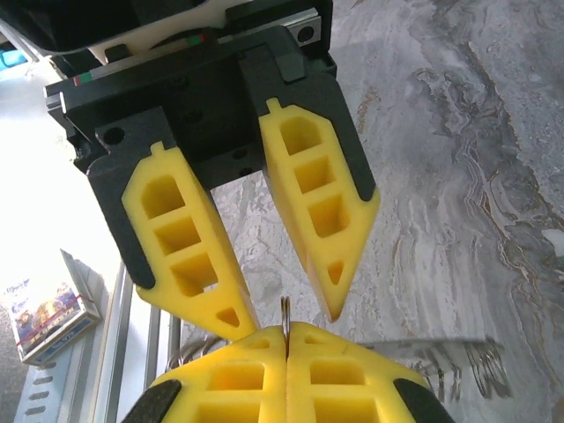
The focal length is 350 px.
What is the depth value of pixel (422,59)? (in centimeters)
38.3 centimeters
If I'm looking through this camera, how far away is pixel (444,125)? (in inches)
12.8 inches
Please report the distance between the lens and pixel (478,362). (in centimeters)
21.5 centimeters
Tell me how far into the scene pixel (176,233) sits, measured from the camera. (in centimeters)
9.8 centimeters
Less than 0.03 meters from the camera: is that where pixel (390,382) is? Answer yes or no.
No
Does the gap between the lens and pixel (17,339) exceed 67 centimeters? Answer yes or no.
No
